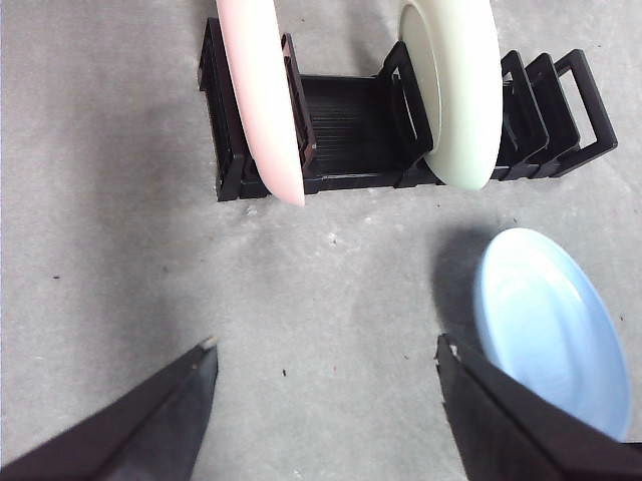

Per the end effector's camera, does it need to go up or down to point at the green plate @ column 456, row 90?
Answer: up
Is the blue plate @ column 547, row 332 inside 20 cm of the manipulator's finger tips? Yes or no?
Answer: no
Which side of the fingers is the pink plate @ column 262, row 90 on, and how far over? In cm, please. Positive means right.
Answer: -3.6
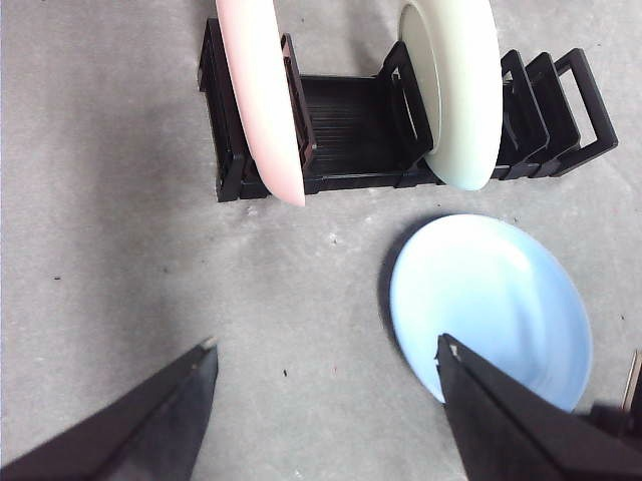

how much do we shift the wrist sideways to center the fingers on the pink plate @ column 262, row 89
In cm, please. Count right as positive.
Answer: -3.6
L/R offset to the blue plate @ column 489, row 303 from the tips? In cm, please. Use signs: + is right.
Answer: +15.8
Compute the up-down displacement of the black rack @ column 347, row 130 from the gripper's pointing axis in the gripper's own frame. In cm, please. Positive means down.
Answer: -1.7
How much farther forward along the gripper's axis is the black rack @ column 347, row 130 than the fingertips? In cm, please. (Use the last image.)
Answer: 35.0
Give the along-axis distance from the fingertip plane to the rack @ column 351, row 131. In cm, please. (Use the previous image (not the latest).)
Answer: 35.1
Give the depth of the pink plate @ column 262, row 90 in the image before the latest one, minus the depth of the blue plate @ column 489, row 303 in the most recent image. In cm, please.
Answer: -20.8
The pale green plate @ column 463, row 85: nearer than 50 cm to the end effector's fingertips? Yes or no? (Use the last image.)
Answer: yes
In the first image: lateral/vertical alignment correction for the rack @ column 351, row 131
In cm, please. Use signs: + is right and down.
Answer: (+2.2, -1.5)
